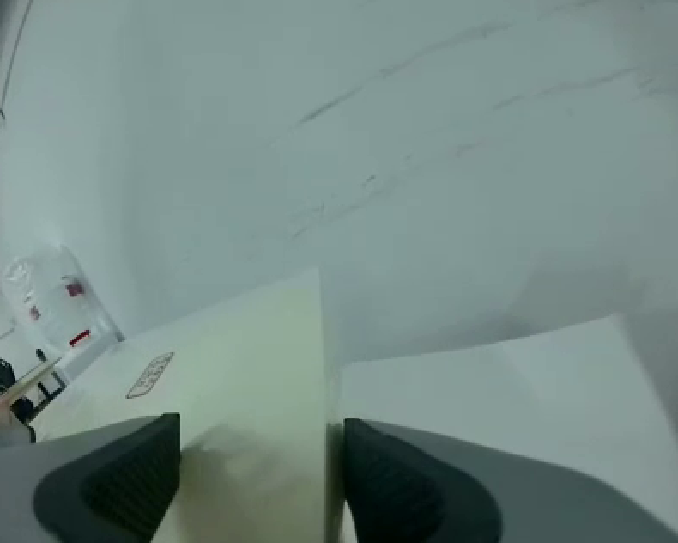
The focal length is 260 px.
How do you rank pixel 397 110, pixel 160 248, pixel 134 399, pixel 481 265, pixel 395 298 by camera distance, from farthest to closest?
1. pixel 160 248
2. pixel 395 298
3. pixel 481 265
4. pixel 397 110
5. pixel 134 399

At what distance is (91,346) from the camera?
72.6 centimetres

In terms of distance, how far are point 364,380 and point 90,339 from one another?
1174mm

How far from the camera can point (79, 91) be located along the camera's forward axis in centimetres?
40.6

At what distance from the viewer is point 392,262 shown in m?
0.463

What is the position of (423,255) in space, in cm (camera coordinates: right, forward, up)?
(14.1, 44.6, 2.7)

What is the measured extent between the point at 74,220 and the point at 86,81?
1.733 feet

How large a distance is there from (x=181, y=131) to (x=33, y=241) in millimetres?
1431

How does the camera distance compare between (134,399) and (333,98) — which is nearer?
(134,399)

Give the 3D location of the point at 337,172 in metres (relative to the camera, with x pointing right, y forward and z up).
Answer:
(0.002, 0.419, 0.160)

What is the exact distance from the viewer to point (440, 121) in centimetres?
35.7

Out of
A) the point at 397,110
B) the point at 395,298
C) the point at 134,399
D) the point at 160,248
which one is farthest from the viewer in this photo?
the point at 160,248

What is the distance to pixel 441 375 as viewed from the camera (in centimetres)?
26.6

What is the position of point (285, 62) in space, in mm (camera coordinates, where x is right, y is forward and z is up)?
(-63, 353, 336)

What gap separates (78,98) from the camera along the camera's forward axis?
0.417 meters

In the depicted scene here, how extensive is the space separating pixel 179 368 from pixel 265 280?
427 mm

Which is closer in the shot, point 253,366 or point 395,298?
point 253,366

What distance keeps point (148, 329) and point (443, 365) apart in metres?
0.949

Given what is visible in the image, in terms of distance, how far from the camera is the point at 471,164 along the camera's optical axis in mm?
373

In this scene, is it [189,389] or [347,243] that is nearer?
[189,389]

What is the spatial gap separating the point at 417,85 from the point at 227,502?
1.539 ft

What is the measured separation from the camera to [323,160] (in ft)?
1.360

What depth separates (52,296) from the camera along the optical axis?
2.101ft
